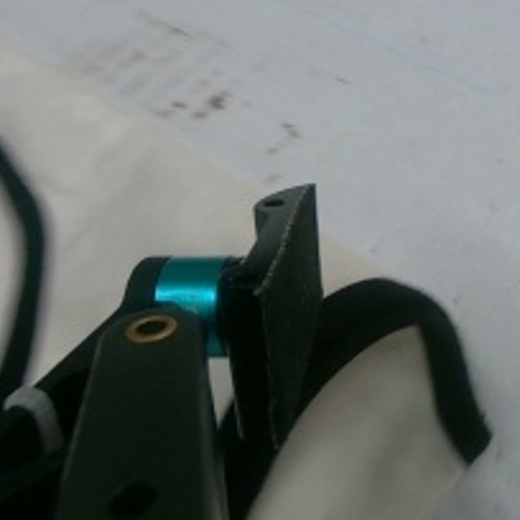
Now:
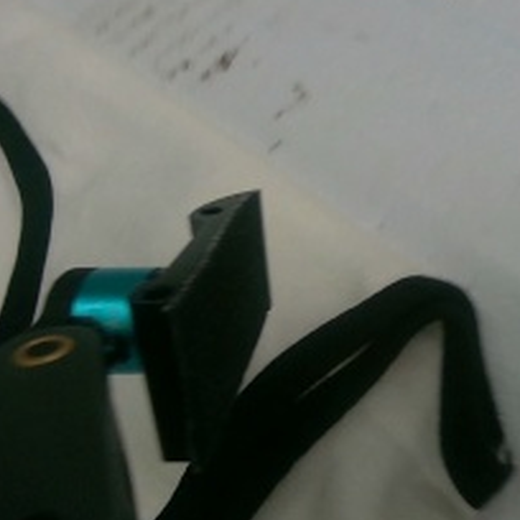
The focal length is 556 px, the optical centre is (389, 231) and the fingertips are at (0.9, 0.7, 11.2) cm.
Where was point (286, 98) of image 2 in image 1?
[277, 136]
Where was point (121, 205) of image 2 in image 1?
[123, 232]
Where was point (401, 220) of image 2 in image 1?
[391, 244]
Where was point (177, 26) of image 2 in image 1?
[167, 70]
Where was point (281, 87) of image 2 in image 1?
[272, 127]
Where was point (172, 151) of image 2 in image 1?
[171, 184]
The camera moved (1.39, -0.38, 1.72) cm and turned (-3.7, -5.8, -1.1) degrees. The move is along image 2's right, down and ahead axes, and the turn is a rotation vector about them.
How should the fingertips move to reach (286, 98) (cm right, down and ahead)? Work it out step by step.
Same point in image 1: (277, 136)
Lens distortion: small
Without the rotation = (277, 136) rotated by (3.7, 5.8, 1.1) degrees = (336, 99)
Shift in x = 336 − 286 = 50 px
Pixels from centre = 336 − 389 = -53 px
Depth = (focal length × move right − pixels from centre × move ahead) ÷ shift = (556 × 1.39 − (-53) × 1.72) ÷ 50 = (772.84 − (-91.16)) ÷ 50 = 864 ÷ 50 = 17.3 cm
Right of the camera = (x − centre x) × depth ÷ focal length = (286 − 389) × 17.3 ÷ 556 = -3.2 cm
Down from the camera = (y − centre y) × depth ÷ focal length = (98 − 231) × 17.3 ÷ 556 = -4.1 cm
Offset = (right, down, depth) − fingertips = (-3.2, -4.1, 17.3) − (0.9, 0.7, 11.2) = (-4.1, -4.8, 6.1) cm
Is that point where the fingertips would close? no
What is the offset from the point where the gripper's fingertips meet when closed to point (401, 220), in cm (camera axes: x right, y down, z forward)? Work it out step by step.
Same point in image 1: (391, 244)
Lens distortion: small
Without the rotation = (391, 244) rotated by (3.7, 5.8, 1.1) degrees = (448, 209)
Shift in x = 448 − 401 = 47 px
Pixels from centre = 448 − 389 = 59 px
Depth = (focal length × move right − pixels from centre × move ahead) ÷ shift = (556 × 1.39 − 59 × 1.72) ÷ 47 = (772.84 − 101.48) ÷ 47 = 671.36 ÷ 47 = 14.3 cm
Right of the camera = (x − centre x) × depth ÷ focal length = (401 − 389) × 14.3 ÷ 556 = 0.3 cm
Down from the camera = (y − centre y) × depth ÷ focal length = (220 − 231) × 14.3 ÷ 556 = -0.3 cm
Offset = (right, down, depth) − fingertips = (0.3, -0.3, 14.3) − (0.9, 0.7, 11.2) = (-0.6, -1.0, 3.1) cm
Is that point where the fingertips would close? no
